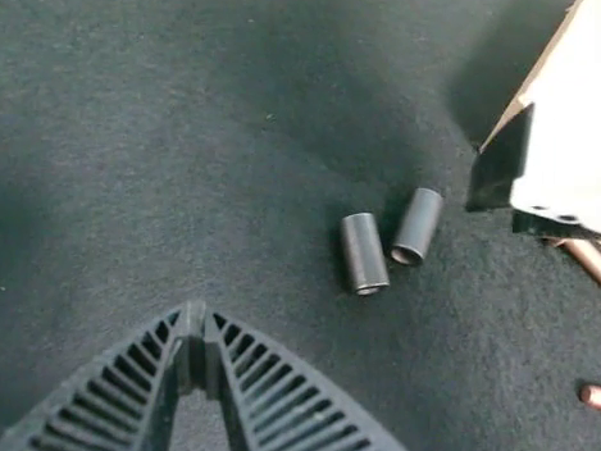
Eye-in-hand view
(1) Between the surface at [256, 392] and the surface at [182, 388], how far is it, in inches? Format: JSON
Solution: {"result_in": 0.9}
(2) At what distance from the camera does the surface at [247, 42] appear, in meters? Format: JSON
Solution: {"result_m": 0.304}
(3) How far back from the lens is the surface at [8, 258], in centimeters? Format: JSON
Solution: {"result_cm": 23.5}
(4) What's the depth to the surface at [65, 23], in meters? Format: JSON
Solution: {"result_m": 0.283}
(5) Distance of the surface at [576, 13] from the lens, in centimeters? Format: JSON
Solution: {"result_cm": 33.7}
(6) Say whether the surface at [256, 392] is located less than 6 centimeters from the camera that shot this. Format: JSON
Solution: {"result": false}
